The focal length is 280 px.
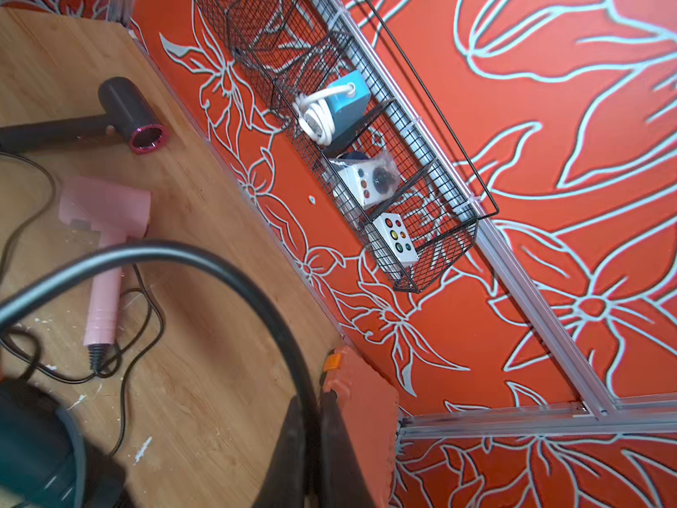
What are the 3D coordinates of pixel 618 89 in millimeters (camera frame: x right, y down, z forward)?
(330, -182, 365)

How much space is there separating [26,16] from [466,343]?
3.450ft

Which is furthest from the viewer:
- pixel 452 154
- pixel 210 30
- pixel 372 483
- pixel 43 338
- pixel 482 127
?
pixel 210 30

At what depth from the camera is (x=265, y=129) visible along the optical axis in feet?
2.010

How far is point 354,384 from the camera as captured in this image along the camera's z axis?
603 millimetres

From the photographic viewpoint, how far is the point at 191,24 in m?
0.582

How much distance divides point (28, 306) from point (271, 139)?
1.987ft

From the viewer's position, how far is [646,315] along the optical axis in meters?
0.465

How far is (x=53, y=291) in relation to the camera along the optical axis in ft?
0.229

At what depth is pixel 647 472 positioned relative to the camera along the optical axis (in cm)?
45.2

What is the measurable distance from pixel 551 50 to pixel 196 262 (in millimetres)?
485

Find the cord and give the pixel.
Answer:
(180, 255)

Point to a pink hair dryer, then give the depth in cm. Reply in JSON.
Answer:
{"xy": [105, 228], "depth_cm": 39.9}

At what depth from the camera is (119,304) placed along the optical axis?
409 mm

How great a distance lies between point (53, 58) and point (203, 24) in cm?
28.9

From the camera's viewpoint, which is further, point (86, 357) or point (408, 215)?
point (408, 215)

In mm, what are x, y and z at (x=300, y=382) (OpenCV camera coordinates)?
(-11, 34, 82)

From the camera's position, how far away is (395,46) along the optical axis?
0.444m

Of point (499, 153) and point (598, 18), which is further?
point (499, 153)
